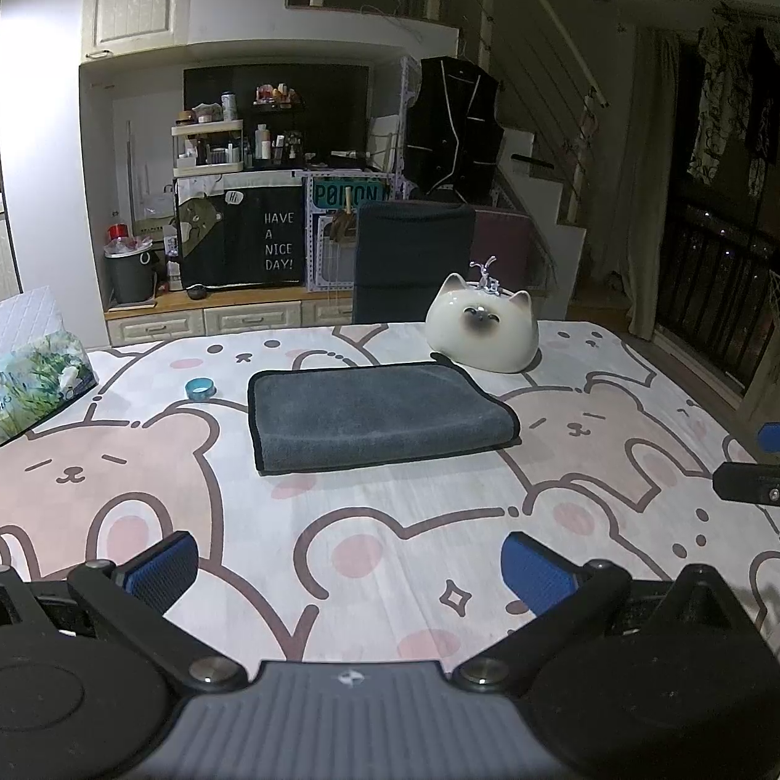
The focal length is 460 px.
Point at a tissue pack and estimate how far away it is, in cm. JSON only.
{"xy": [23, 386], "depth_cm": 48.8}
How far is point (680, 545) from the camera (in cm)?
39.8
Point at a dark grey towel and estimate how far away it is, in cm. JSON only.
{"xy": [321, 419], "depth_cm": 53.2}
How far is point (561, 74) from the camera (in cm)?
169.0
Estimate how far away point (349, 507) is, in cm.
44.0
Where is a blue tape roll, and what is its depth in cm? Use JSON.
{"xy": [198, 389], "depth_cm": 58.0}
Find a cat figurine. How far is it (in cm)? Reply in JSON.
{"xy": [482, 325], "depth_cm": 62.9}
